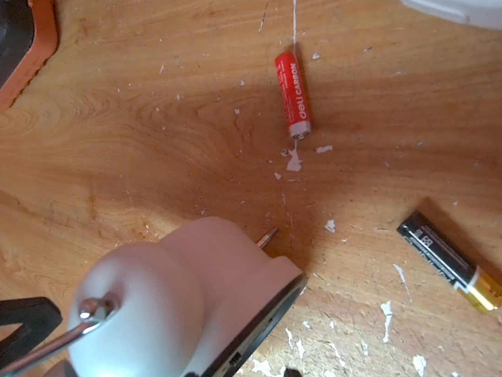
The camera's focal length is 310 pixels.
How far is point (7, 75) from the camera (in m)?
0.388
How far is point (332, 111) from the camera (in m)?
0.183
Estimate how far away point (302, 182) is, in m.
0.195
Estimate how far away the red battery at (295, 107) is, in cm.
17.7
